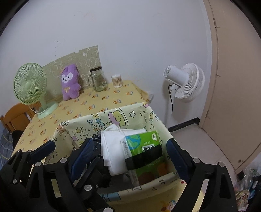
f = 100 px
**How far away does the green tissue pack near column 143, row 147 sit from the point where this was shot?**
Looks like 126 millimeters.

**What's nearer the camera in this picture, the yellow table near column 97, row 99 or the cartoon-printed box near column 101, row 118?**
The cartoon-printed box is in front.

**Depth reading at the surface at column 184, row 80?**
Roughly 552 millimeters.

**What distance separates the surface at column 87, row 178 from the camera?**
Depth: 68 millimeters.

